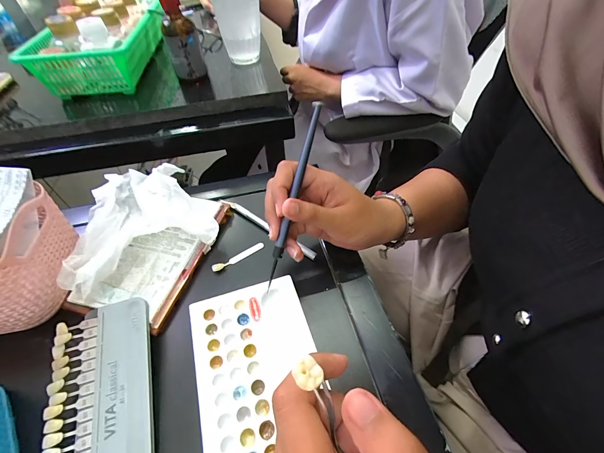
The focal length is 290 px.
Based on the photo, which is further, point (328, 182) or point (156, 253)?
point (156, 253)

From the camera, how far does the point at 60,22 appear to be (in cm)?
36.2

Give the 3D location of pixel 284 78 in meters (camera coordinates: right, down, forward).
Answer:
(-0.038, -0.334, 0.660)

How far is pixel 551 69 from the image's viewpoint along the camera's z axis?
170 mm

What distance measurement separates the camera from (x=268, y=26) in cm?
69.9

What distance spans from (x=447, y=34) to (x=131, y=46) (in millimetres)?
443

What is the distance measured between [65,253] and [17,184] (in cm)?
6.8

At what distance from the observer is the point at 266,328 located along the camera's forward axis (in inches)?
9.64

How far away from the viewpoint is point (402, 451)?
0.317ft

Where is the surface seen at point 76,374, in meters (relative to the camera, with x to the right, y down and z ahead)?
(-0.169, 0.111, 0.221)

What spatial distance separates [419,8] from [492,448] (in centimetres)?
55.9

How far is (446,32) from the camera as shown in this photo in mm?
438

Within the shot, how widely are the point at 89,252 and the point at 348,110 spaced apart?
1.548 ft

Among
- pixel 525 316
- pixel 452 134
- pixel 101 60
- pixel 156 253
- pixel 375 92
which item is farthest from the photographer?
pixel 452 134

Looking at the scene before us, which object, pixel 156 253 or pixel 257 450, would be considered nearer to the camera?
pixel 257 450

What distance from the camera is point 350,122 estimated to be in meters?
0.579

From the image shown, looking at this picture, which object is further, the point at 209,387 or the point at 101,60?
the point at 101,60

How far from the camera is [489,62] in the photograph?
57.9cm

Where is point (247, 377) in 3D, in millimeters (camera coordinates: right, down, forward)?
(-41, 114, 221)

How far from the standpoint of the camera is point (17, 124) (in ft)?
1.802

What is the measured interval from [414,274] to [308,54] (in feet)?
1.613

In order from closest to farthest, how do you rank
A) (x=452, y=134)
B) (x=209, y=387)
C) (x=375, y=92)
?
(x=209, y=387), (x=375, y=92), (x=452, y=134)

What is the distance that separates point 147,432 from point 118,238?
160 millimetres
